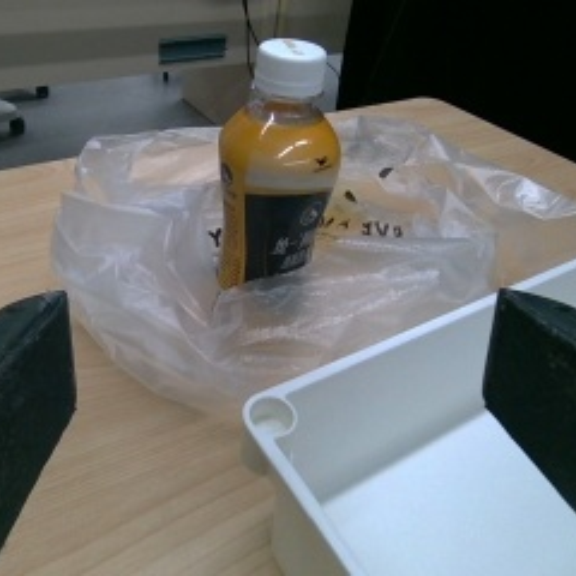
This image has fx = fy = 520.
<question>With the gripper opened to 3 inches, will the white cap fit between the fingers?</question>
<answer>yes</answer>
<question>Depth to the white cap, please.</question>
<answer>8.3 inches</answer>
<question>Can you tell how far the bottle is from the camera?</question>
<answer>8.9 inches</answer>
